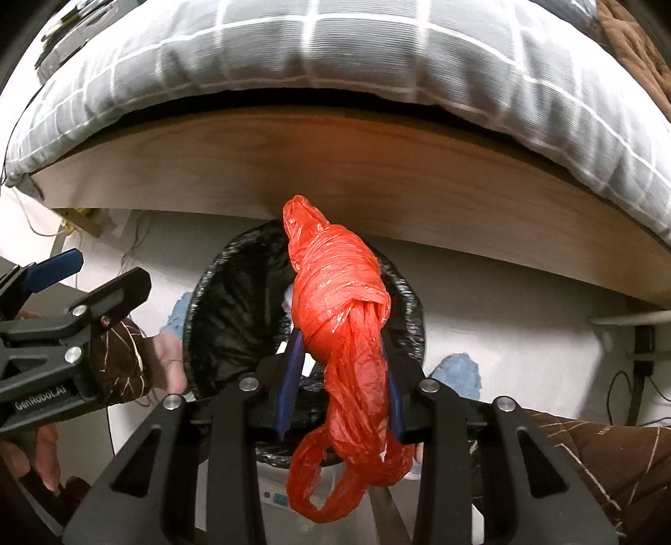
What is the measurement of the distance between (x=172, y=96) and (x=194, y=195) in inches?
6.85

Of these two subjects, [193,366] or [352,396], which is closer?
[352,396]

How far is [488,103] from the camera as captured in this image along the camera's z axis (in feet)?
0.290

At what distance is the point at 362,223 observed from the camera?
277 millimetres

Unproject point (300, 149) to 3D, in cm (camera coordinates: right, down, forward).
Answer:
(-3.1, -9.3, 17.7)

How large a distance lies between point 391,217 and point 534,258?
0.646 feet

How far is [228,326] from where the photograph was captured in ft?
1.113

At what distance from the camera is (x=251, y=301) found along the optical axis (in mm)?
364

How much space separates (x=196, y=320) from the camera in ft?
0.919

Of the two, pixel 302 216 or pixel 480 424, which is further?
pixel 302 216

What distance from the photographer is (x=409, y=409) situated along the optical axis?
6.7cm

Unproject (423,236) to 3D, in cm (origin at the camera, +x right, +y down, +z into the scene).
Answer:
(9.1, -4.1, 27.5)

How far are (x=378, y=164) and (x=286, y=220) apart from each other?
3.16 inches

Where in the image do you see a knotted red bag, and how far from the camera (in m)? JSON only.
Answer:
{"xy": [339, 301], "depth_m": 0.109}

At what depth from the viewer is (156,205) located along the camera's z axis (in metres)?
0.304

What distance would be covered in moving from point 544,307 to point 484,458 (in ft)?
2.130

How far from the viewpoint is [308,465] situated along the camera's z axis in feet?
0.306

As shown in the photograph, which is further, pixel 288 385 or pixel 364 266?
pixel 364 266
